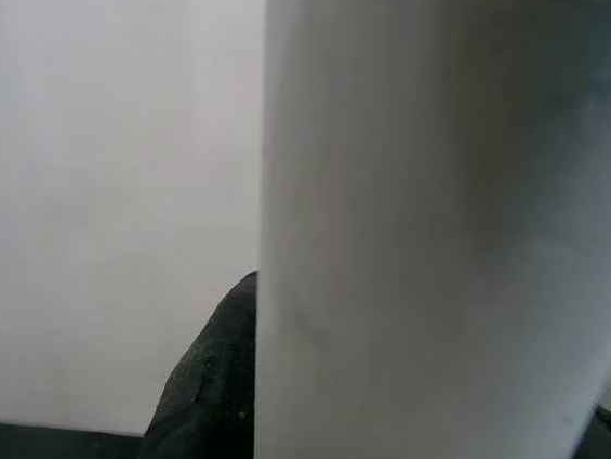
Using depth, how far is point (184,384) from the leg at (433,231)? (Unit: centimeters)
4.2
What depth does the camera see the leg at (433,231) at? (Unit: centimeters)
5.7
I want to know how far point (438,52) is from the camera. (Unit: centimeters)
5.2
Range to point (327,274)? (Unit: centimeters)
6.1
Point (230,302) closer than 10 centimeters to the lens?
yes
